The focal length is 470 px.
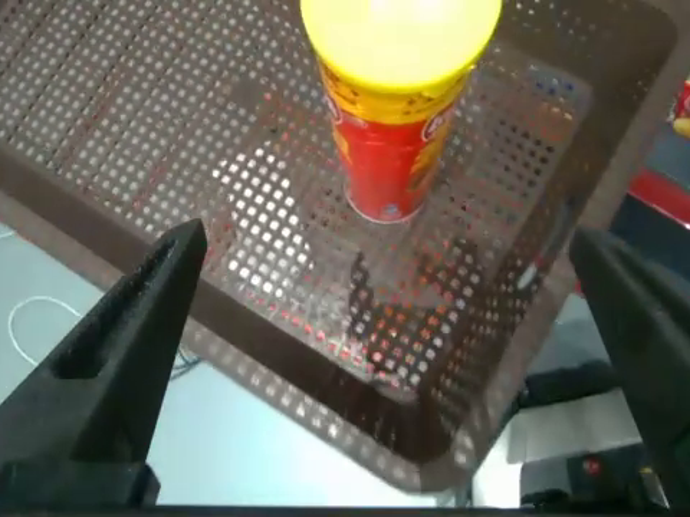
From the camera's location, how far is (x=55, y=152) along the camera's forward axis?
373 mm

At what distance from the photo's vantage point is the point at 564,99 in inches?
13.00

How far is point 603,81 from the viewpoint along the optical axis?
308 mm

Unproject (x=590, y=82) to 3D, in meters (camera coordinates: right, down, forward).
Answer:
(0.165, -0.119, 0.316)

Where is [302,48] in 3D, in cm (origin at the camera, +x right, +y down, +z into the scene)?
(-3.2, -15.9, 35.8)

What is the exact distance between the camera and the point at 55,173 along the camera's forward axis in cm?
36.9

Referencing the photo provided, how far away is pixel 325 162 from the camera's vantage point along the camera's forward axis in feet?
1.154

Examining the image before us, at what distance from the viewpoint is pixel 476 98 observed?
1.126ft

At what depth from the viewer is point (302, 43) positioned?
358mm

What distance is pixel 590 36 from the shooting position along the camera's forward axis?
0.294 m
